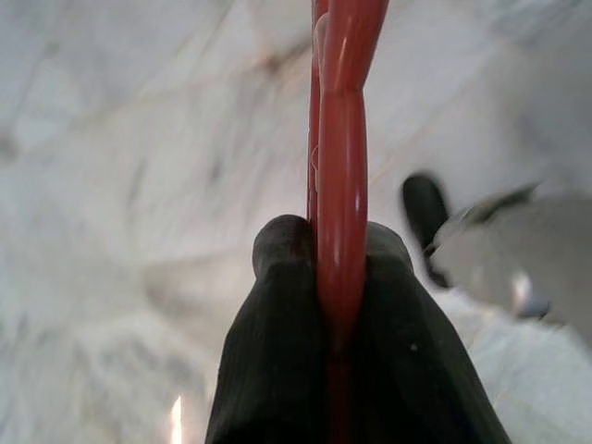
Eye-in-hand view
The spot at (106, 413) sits 83.7 centimeters from the camera.
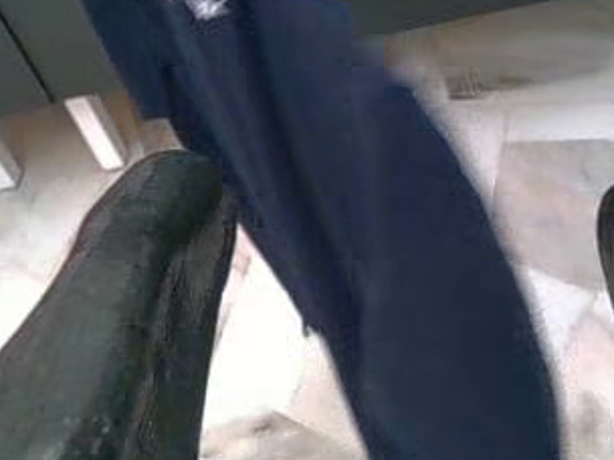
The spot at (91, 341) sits 6.4 centimeters from the camera.
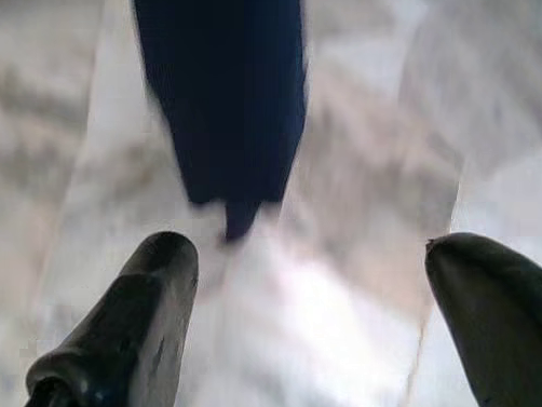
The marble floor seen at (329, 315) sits 67.3 centimeters from the camera.
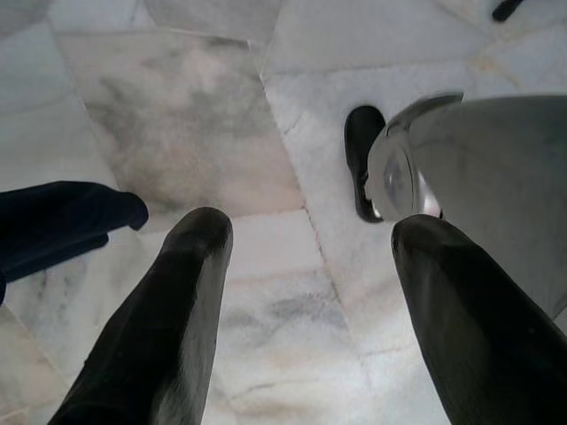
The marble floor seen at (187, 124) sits 59.4 centimeters from the camera.
